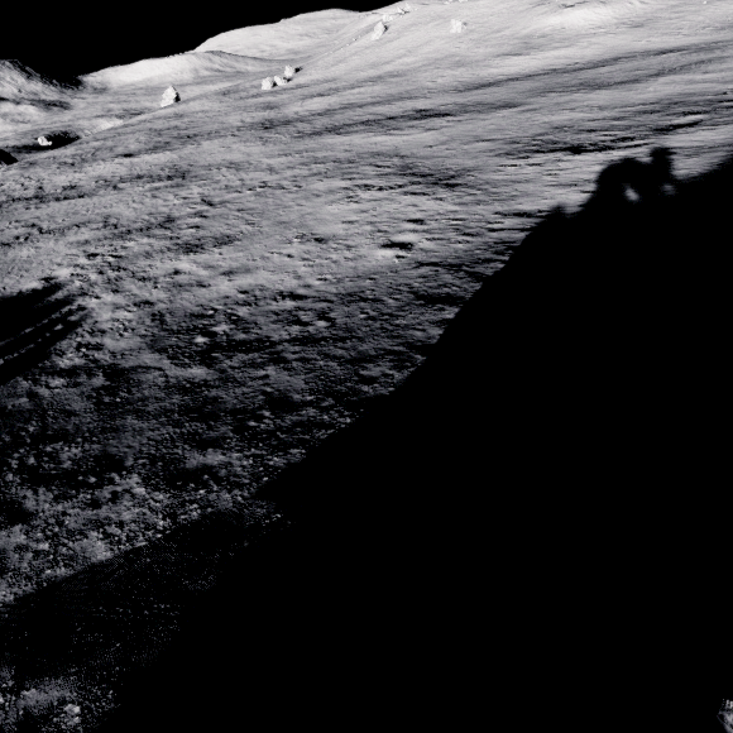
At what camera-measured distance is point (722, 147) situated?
20872mm

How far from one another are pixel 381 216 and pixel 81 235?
865 inches

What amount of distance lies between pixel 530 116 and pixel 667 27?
51645 millimetres

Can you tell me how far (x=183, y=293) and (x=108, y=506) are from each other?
476 inches

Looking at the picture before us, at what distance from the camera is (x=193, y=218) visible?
27779mm

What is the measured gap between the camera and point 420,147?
3304 centimetres

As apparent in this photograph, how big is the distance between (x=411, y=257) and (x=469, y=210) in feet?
18.4

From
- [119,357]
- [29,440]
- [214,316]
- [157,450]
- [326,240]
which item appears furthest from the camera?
[326,240]

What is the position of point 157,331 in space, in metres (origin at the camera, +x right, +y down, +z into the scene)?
(-8.17, -1.34, 15.93)

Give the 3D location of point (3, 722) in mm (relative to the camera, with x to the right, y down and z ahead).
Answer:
(-4525, 4439, 5038)

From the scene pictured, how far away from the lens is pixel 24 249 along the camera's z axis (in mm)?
28248

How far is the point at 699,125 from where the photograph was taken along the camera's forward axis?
25018 mm

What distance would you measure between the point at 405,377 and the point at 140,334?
11.6 metres

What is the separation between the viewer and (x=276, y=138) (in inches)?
1885

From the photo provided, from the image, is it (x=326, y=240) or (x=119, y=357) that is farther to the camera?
(x=326, y=240)

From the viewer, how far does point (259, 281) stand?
59.3 ft

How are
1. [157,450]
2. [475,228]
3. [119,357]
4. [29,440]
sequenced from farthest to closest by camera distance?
[475,228] > [119,357] > [29,440] > [157,450]

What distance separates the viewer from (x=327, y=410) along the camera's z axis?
31.1 ft

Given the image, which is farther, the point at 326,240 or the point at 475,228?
the point at 326,240

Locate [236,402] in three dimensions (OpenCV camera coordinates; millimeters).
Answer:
(-3445, 973, 10807)

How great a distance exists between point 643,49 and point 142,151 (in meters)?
70.6

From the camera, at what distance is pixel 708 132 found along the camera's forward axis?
23525 millimetres

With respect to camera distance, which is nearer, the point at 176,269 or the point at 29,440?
the point at 29,440
